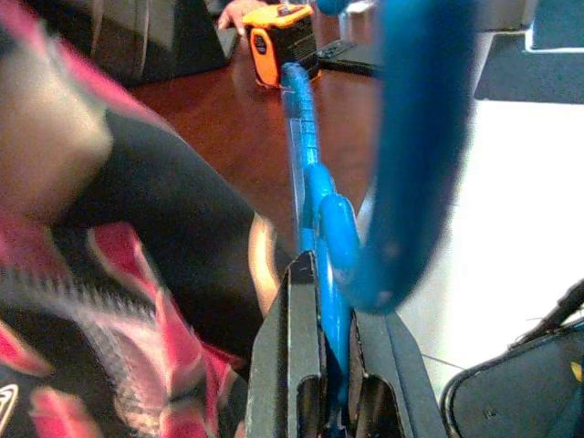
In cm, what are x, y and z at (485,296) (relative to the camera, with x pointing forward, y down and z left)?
(93.8, 20.7, -49.6)

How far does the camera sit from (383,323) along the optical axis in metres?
0.074

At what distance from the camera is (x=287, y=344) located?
70 mm

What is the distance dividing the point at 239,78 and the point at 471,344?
753 mm

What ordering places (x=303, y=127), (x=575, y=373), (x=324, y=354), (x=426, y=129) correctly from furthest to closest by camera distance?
1. (x=575, y=373)
2. (x=303, y=127)
3. (x=324, y=354)
4. (x=426, y=129)

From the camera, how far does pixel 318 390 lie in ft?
0.210

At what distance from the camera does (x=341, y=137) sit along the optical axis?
354 millimetres

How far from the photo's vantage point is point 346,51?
0.503 metres

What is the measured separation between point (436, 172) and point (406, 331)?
4.3 cm

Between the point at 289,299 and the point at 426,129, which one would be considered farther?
the point at 289,299

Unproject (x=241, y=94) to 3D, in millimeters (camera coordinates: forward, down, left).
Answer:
(476, -156, 66)

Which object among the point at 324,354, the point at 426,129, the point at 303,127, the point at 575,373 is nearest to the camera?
the point at 426,129

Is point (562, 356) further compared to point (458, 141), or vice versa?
point (562, 356)

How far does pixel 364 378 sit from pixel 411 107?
0.153 feet

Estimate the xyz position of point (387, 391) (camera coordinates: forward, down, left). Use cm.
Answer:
(6.3, 3.0, -1.6)

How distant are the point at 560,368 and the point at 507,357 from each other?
0.199 feet

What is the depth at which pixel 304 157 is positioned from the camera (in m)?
0.128

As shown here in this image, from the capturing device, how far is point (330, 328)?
0.073 metres

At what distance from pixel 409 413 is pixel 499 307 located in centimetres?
100.3

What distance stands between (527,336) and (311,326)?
624mm

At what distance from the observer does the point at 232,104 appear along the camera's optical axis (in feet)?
1.502

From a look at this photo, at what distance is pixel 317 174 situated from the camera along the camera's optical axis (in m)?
0.113

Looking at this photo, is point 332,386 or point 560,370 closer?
point 332,386
